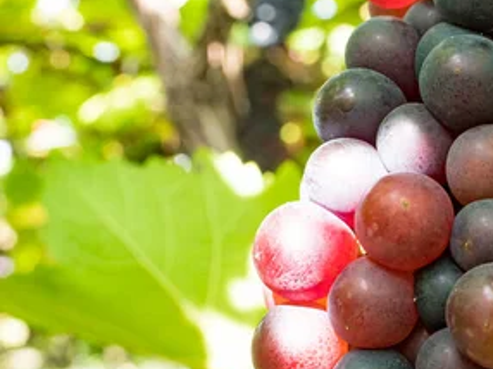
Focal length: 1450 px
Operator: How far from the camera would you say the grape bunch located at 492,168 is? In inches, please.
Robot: The camera is 12.0 inches from the grape bunch located at 492,168.
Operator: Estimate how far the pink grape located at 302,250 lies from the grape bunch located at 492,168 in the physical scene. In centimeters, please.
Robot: Around 4.5 centimeters, point to point.
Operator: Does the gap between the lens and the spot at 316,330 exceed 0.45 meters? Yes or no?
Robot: no
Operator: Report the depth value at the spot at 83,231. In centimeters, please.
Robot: About 52.7 centimeters.
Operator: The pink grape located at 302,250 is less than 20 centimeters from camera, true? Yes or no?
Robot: no
